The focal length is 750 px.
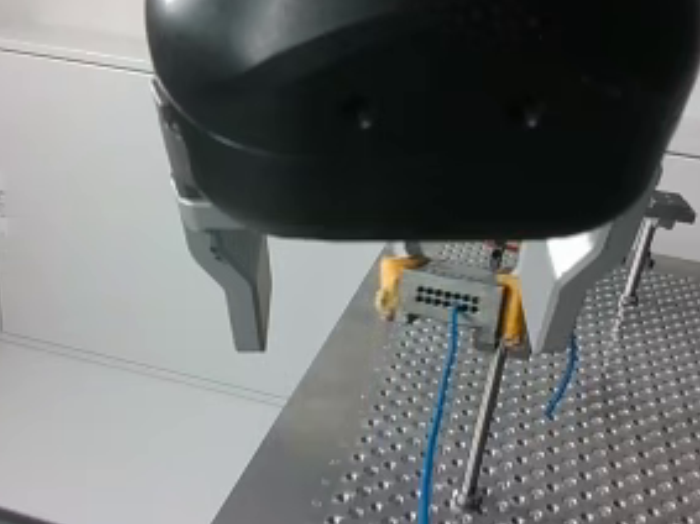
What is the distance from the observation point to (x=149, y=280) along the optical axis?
1626mm

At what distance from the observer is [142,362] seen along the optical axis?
67.73 inches

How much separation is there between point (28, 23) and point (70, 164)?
16.35 inches

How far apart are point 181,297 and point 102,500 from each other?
0.455m

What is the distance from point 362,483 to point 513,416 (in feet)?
0.469

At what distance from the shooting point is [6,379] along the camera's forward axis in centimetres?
166.5

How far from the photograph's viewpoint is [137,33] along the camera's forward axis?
5.533 ft

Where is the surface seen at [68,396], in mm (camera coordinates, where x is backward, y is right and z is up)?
(-1630, -616, -295)

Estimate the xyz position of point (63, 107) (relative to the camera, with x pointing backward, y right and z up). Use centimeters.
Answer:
(-152.2, -57.6, 31.0)

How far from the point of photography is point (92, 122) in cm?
151.8

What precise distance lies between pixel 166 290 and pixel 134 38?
0.556 meters

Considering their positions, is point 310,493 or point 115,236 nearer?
point 310,493

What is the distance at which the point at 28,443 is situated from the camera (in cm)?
147.6

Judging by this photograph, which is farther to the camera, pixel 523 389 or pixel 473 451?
pixel 523 389

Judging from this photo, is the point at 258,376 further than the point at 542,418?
Yes

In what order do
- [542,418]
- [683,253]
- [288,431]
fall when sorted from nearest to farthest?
[288,431] → [542,418] → [683,253]

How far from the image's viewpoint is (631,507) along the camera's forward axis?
0.457 meters

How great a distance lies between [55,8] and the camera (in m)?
1.714

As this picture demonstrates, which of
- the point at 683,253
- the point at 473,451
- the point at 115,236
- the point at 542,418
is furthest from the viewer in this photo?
the point at 115,236

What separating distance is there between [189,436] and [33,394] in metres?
0.370

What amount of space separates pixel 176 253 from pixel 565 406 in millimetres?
1158

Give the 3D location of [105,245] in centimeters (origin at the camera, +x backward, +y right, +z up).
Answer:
(-162.2, -52.9, 3.4)

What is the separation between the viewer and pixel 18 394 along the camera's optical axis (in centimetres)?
161.9
